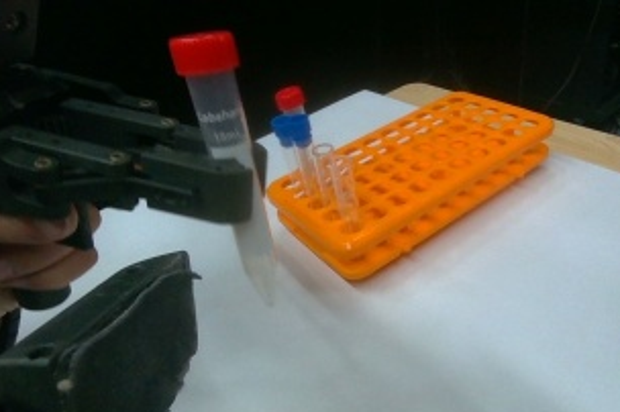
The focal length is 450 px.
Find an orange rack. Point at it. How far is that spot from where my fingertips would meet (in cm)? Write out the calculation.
Where the fingertips would meet: pixel (399, 270), depth ≈ 11.2 cm
Orange rack: pixel (421, 174), depth ≈ 35.9 cm
Forward = object depth - fingertip depth = 35.9 - 11.2 = 24.7 cm
Right of the fingertips ≈ 3.7 cm
Down from the fingertips ≈ -6.3 cm
Distance = √(forward² + right² + down²) = √(24.7² + 3.7² + (-6.3)²) = 25.8 cm
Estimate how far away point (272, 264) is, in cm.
19.0
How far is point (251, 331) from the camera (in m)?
0.32
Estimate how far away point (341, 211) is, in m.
0.31
